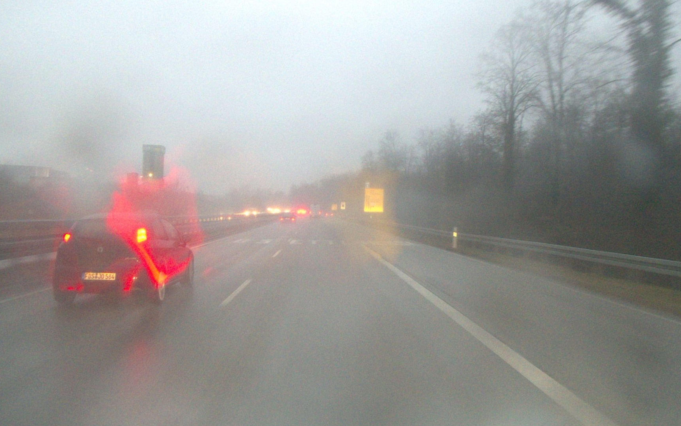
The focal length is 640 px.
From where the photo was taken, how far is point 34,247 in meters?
8.02

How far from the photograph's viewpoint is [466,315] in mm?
9604

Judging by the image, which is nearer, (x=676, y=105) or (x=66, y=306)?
(x=66, y=306)

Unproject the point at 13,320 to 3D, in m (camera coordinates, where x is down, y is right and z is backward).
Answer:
(1.32, -4.23, -8.23)

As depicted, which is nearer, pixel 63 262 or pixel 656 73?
pixel 63 262

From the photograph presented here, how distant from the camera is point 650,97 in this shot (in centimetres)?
2848

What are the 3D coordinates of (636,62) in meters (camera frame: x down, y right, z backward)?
(-6.46, 13.31, -28.68)

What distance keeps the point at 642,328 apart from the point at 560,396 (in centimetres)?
412

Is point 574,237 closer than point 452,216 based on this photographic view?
Yes

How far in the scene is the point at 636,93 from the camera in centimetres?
2876

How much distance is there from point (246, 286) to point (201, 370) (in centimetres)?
683

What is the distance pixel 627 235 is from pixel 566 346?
18524 mm

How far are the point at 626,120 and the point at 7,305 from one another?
2681cm

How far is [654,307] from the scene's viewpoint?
11106 mm

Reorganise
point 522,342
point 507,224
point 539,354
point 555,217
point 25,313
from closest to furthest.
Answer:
point 539,354 < point 522,342 < point 25,313 < point 555,217 < point 507,224

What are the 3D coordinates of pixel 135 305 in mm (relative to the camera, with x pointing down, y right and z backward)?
(1186, -2781, -8618)

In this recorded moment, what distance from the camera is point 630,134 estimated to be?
95.0 ft

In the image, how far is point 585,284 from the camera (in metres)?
14.3

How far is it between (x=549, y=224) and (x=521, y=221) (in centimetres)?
351

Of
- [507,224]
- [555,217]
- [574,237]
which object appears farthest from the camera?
[507,224]

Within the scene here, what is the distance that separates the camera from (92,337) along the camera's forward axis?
816 cm

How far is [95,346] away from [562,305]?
7.70 metres

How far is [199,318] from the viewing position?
9.13m
